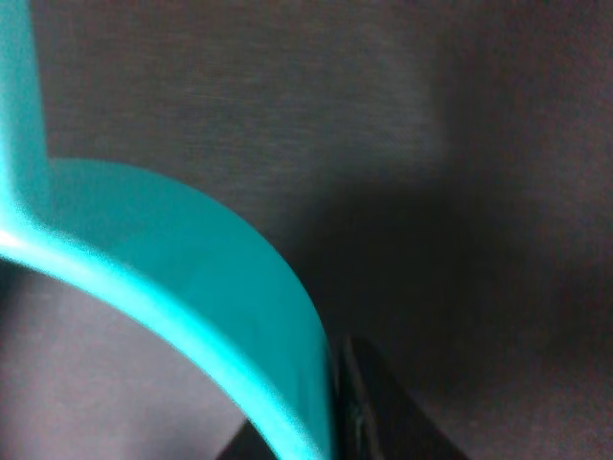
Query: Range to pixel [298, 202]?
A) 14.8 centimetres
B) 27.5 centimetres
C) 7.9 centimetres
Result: B)
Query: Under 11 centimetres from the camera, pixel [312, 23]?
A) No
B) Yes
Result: A)
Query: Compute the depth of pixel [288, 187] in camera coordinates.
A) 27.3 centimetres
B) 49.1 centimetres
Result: A)
